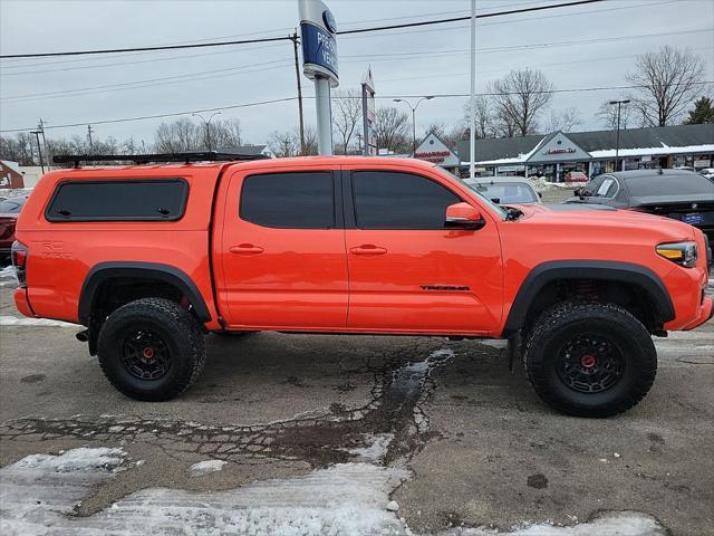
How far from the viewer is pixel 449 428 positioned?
3873 mm

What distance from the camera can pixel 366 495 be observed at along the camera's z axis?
120 inches

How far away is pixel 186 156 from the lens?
4703 mm

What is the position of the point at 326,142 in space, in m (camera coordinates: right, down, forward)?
(-0.56, -2.29, 9.92)

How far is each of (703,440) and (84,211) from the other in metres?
4.90

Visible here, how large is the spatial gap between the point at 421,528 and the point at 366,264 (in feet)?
6.24

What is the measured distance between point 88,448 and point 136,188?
6.67 feet

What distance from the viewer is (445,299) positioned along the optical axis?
13.2 ft

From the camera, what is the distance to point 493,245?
12.8ft

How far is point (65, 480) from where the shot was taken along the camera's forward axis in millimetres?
3352

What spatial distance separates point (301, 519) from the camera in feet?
9.36

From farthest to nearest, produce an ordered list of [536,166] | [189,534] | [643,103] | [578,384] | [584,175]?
[643,103]
[536,166]
[584,175]
[578,384]
[189,534]

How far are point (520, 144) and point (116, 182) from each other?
66.3 m

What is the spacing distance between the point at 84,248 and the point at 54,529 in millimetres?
2254

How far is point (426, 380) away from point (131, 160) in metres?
3.26

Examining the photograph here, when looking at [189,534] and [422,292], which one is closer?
[189,534]

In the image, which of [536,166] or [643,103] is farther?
[643,103]

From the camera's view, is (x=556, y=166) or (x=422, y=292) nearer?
(x=422, y=292)

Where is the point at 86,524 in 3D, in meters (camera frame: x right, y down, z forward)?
(-1.44, 1.36, 2.89)

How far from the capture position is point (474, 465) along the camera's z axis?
336cm

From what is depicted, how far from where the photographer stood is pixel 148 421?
416 cm

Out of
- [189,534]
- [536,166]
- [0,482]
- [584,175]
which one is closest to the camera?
[189,534]

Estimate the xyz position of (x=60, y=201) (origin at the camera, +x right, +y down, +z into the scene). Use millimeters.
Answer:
(-2478, -555, 4551)
